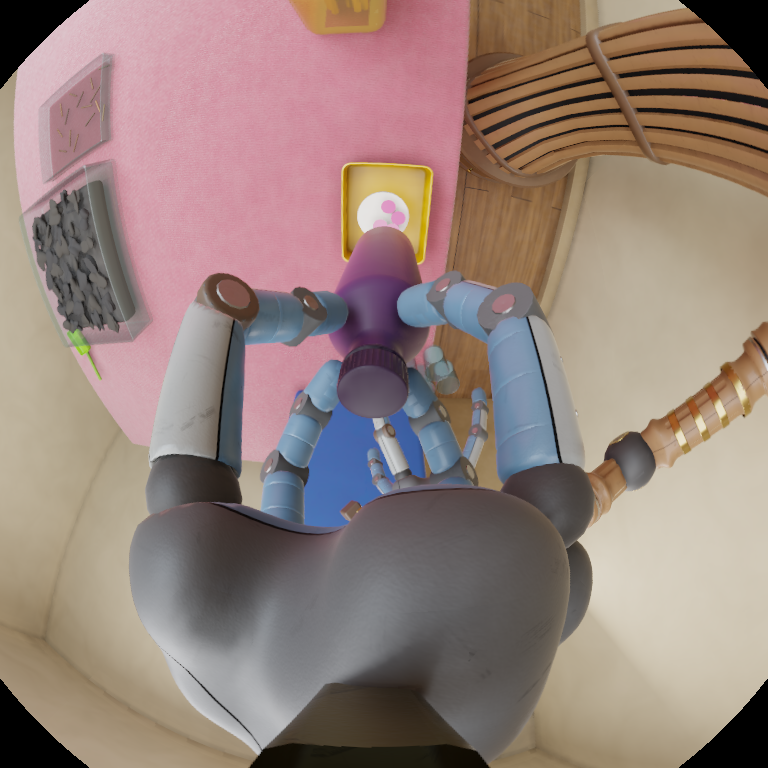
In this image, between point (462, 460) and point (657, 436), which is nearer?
point (462, 460)

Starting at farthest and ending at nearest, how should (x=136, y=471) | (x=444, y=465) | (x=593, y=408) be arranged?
(x=136, y=471) > (x=593, y=408) > (x=444, y=465)

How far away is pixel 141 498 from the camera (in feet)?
5.76

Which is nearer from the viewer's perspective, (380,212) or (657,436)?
(657,436)

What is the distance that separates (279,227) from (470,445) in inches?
24.40

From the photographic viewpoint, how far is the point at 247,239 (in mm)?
603

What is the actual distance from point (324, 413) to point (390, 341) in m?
0.06

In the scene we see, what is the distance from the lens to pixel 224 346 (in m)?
0.07

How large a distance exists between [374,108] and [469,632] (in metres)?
0.71

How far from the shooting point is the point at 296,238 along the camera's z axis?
0.61m

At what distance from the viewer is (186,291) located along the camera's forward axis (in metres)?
0.68

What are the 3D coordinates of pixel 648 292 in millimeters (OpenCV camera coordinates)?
(996, -345, 738)

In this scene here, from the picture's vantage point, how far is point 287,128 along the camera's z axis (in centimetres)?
43.1

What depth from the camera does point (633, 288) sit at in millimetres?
817

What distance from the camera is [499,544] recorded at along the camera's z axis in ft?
0.09

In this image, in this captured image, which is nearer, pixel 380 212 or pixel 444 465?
pixel 444 465

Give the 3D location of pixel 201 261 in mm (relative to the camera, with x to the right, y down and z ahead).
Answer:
(-488, -327, 626)

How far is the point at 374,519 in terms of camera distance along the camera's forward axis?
0.03 meters

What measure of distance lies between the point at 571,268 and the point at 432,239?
109.2 centimetres

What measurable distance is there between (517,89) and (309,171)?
0.71 m

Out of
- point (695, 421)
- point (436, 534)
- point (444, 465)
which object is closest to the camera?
point (436, 534)

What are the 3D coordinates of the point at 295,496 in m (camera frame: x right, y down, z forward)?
(-0.045, 0.057, 0.136)

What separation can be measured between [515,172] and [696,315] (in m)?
0.81
